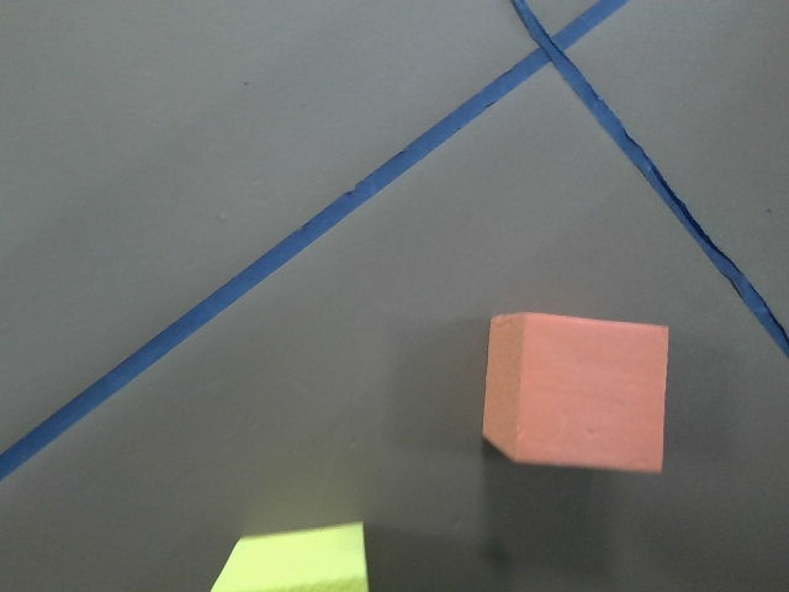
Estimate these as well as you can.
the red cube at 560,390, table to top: 2.6 inches
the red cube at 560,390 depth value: 9.1 inches
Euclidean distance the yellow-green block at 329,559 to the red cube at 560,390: 4.6 inches
